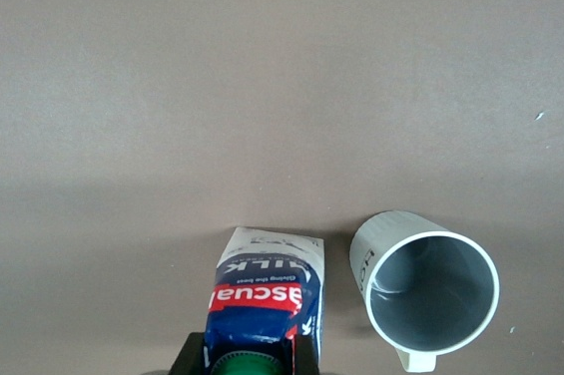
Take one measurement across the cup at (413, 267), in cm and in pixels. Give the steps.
Physical size ≈ 11.3 cm
Endpoints: (375, 215), (468, 342)
Size in the image = √((468 − 375)² + (342 − 215)²) = 157 px
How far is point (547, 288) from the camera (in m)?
0.333
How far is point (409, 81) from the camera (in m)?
0.306
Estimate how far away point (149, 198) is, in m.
0.337
